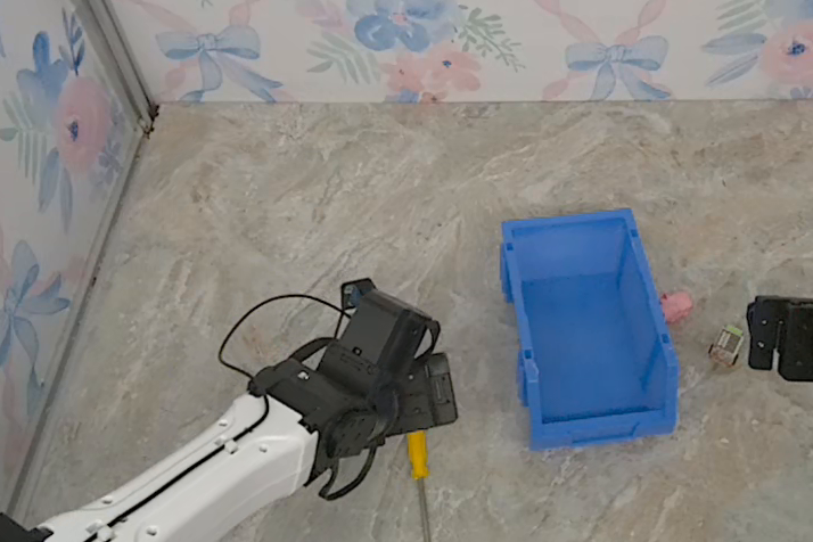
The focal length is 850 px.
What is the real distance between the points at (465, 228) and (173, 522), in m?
0.644
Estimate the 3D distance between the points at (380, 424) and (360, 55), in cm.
62.7
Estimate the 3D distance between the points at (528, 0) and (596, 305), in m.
0.410
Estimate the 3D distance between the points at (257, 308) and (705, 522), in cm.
49.9
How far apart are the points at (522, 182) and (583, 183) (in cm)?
8.3
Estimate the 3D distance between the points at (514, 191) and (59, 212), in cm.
57.0
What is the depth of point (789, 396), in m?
0.951
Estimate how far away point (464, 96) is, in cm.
124.7
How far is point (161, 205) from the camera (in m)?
1.123
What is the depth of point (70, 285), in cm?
108.3
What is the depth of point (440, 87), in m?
1.235
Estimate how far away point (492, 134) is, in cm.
120.5
